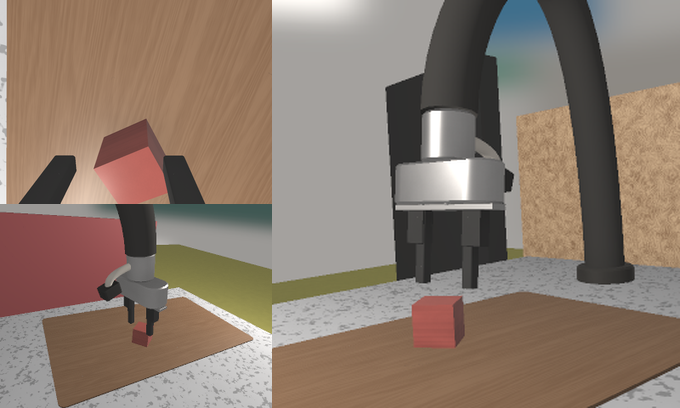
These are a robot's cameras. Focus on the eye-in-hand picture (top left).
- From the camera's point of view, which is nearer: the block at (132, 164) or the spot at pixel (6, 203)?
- The block at (132, 164)
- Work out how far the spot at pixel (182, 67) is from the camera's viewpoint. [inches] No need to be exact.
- 6 inches
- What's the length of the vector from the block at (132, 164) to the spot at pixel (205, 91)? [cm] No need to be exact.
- 8 centimeters
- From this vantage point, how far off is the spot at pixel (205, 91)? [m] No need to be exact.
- 0.15 meters
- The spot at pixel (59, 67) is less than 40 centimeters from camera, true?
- Yes
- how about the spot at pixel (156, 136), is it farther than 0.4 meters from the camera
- No
